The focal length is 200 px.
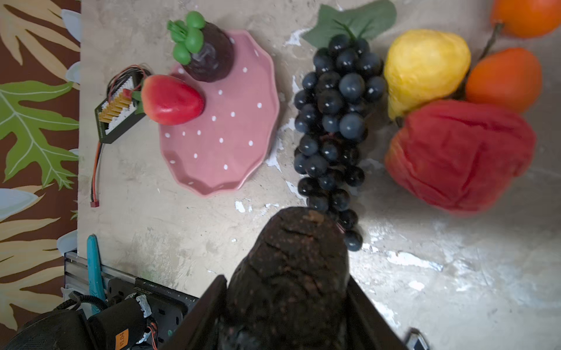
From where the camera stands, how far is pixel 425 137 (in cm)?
12.2

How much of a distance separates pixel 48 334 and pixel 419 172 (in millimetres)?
404

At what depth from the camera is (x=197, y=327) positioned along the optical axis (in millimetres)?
65

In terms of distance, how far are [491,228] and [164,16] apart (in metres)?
0.488

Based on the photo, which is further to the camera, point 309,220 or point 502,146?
point 502,146

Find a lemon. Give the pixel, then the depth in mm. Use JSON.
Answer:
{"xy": [425, 66], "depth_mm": 132}

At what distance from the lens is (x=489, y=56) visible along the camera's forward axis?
0.133 meters

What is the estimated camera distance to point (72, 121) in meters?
0.477

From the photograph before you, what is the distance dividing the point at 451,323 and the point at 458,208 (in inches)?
4.37

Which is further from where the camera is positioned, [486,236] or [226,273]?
[226,273]

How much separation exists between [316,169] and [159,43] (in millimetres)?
352

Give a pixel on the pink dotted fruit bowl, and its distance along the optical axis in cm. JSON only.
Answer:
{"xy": [221, 142], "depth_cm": 25.6}

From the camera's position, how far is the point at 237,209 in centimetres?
25.7

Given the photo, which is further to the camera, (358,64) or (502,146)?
(358,64)

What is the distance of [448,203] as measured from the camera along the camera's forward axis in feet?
0.394

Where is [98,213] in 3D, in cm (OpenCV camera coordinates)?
(-37.2, 7.4, 40.5)

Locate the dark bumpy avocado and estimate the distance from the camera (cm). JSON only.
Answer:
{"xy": [291, 266], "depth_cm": 7.1}

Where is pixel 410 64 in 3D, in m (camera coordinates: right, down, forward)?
(0.091, -0.071, 0.136)

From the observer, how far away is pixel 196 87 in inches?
10.82

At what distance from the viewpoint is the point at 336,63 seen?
0.550 feet
